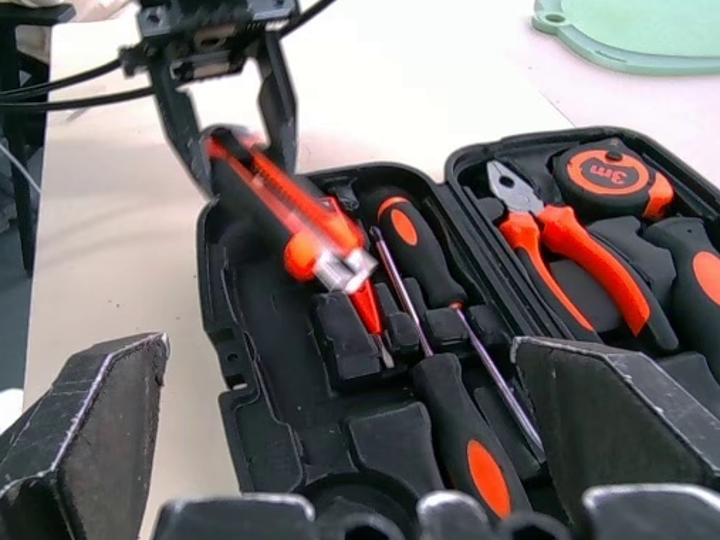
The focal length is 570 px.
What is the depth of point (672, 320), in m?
0.27
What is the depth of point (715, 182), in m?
0.37
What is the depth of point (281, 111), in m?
0.27
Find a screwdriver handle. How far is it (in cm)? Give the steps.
Position in the image: (479, 469)
Endpoints: (437, 454), (489, 427)
Apparent span = sqrt((489 - 437)^2 + (454 - 427)^2) = 59 px
True span ≈ 2.4 cm
Depth = focal length * true span / apparent span = 570 * 2.4 / 59 = 23.2 cm
